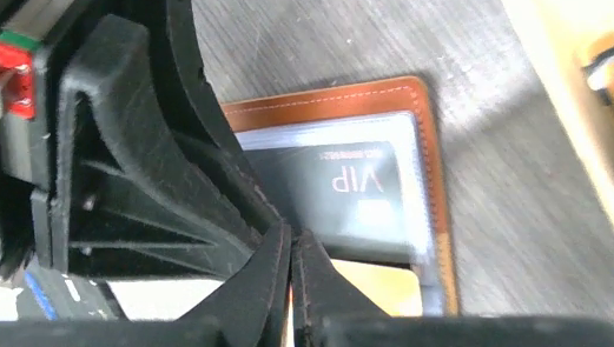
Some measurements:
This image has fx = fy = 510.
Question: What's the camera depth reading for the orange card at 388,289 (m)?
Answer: Approximately 0.189 m.

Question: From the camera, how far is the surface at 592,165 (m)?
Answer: Approximately 0.123 m.

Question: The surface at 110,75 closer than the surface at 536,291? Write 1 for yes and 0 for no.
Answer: 1

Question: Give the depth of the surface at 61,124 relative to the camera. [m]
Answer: Approximately 0.112 m.

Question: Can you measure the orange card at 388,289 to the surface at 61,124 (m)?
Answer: Approximately 0.126 m.

